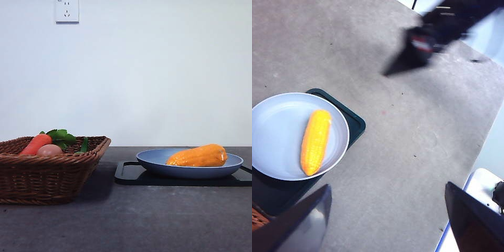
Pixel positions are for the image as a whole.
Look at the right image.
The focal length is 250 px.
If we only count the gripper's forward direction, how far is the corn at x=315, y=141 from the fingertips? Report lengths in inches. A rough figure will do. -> 13 in
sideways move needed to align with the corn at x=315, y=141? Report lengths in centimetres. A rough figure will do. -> 14 cm to the left
